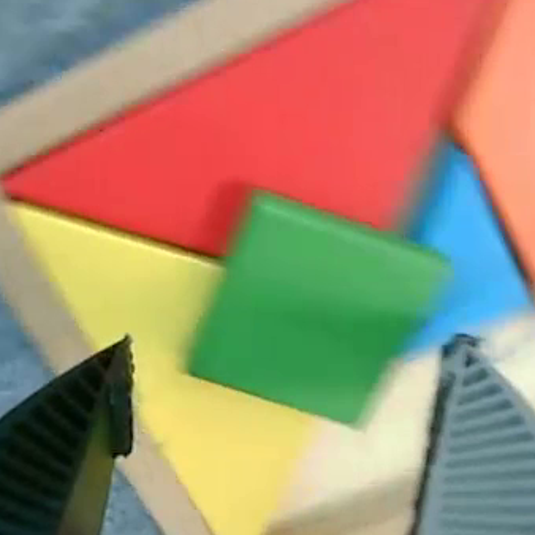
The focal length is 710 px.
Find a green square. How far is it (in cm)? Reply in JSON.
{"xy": [322, 296], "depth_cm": 11.9}
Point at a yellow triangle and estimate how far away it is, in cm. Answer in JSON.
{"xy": [233, 445], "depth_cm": 14.1}
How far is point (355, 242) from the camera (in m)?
0.116
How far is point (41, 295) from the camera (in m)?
0.132
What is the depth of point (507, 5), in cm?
11.0
